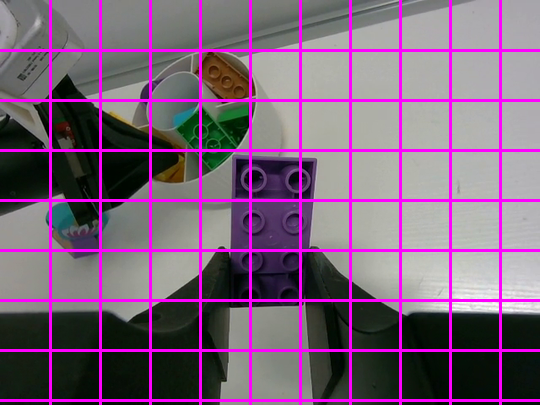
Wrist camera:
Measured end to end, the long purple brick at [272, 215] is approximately 6.3 centimetres.
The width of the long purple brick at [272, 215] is 3.2 centimetres.
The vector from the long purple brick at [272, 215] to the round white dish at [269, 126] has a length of 21.3 centimetres.
